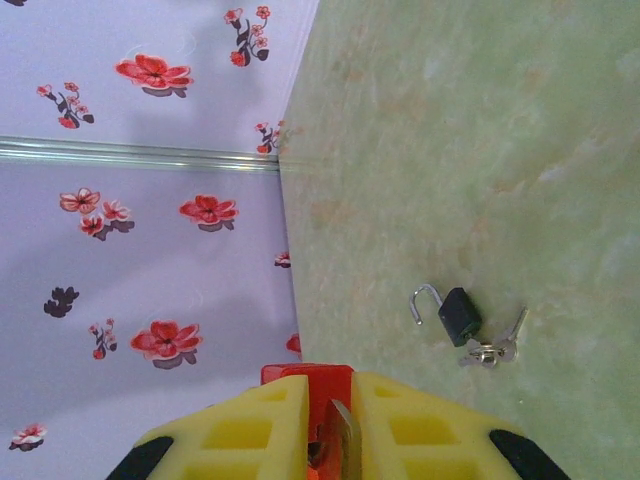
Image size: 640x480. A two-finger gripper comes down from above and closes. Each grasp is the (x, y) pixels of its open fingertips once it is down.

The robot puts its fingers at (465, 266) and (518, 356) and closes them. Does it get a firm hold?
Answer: No

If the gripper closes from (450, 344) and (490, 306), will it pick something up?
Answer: Yes

